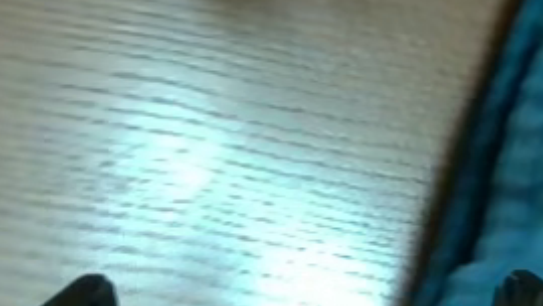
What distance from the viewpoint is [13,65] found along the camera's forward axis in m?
0.179

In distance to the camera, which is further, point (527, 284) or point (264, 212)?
point (264, 212)

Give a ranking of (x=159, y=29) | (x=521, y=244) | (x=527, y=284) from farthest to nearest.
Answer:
1. (x=521, y=244)
2. (x=159, y=29)
3. (x=527, y=284)

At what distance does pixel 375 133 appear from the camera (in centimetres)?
18.5

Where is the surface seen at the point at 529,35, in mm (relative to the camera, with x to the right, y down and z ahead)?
(71, -32, 174)

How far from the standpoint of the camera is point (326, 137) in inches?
7.31

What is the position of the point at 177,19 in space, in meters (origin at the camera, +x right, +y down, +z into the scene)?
(-0.025, -0.036, 0.174)

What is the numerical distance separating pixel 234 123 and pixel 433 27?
0.200 feet

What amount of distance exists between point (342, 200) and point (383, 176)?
1.4 centimetres

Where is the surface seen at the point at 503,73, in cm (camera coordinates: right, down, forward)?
(6.5, -2.2, 17.8)

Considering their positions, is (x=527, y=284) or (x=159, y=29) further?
(x=159, y=29)

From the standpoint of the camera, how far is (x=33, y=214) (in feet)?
0.641

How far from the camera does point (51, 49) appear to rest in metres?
0.177

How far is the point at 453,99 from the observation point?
0.594ft

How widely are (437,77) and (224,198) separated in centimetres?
7.0

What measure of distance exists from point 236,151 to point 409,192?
0.052 meters

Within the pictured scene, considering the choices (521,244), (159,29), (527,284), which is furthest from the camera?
(521,244)

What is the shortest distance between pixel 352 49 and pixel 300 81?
1.7cm

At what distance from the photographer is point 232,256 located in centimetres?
20.0

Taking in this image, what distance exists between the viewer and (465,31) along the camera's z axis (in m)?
0.174

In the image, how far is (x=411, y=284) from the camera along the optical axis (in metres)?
0.203

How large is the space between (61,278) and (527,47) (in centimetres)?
15.1
